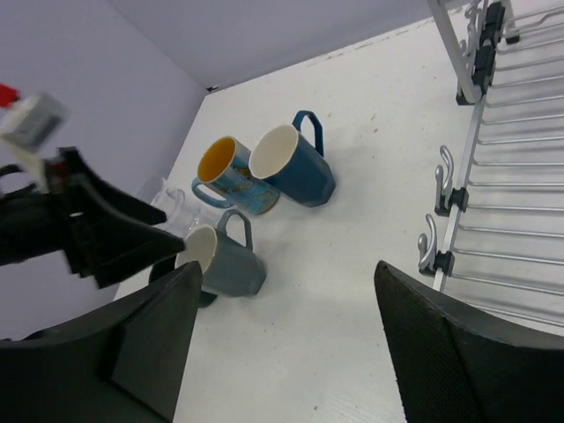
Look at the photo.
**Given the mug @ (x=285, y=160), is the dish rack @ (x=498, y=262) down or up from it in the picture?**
Down

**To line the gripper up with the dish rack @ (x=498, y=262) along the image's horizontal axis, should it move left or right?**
Right

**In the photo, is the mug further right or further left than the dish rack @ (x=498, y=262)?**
Left

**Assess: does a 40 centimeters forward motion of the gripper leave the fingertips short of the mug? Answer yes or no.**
No

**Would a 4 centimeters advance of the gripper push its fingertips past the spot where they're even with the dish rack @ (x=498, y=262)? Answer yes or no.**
No

